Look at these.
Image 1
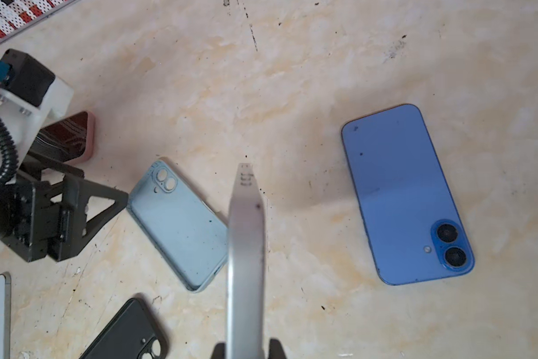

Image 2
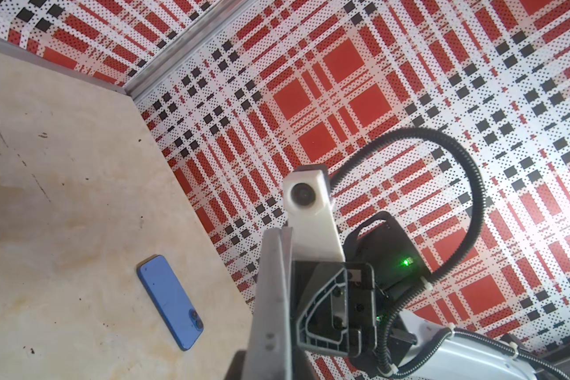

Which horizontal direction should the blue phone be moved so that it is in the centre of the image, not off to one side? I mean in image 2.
right
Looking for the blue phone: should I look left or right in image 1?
right
